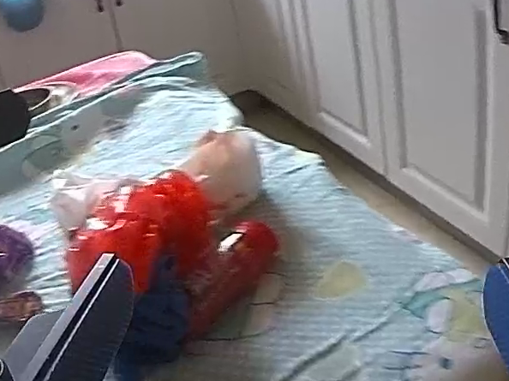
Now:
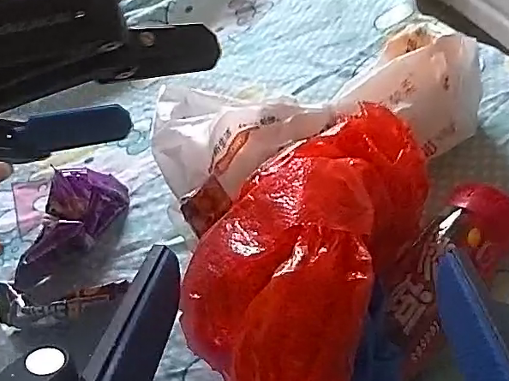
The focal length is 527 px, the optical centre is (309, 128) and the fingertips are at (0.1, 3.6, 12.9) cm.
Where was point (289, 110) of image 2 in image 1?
[134, 182]
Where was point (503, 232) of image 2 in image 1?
[261, 245]
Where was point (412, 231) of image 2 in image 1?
[198, 240]
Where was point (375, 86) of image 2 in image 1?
[186, 166]
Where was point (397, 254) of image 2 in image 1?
[189, 252]
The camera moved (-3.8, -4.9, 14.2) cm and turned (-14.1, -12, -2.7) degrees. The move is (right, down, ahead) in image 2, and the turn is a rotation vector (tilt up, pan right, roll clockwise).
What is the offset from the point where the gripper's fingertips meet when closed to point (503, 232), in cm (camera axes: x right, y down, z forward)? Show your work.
Match in image 1: (261, 245)
Lens distortion: too large to triangulate
Depth by eye ≈ 19.5 cm
Right of the camera ≈ 7.7 cm
Down from the camera ≈ 4.1 cm
Offset = (right, down, depth) - fingertips = (7.7, 4.1, 19.5) - (0.1, 3.6, 12.9) = (7.6, 0.5, 6.6) cm
Would closing now pinch that exact spot? no
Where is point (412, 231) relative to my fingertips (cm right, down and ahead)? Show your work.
Match in image 1: (198, 240)
Lens distortion: small
Without the rotation = (198, 240) rotated by (14.1, 12, 2.7) degrees = (310, 105)
Parallax in y = 105 - 231 = -126 px
Pixels from centre = 105 - 128 = -23 px
Depth = (focal length · move down - pixels from centre · move ahead) / parallax = (527 · (-4.9) - (-23) · 14.2) / (-126) = (-2582.3 - (-326.6)) / (-126) = -2255.7 / (-126) = 17.9 cm
Right of the camera = (x - centre x) · depth / focal length = (412 - 309) · 17.9 / 527 = 3.5 cm
Down from the camera = (y - centre y) · depth / focal length = (231 - 128) · 17.9 / 527 = 3.5 cm
Offset = (right, down, depth) - fingertips = (3.5, 3.5, 17.9) - (0.1, 3.6, 12.9) = (3.4, -0.1, 5.0) cm
Would closing now pinch that exact spot? no
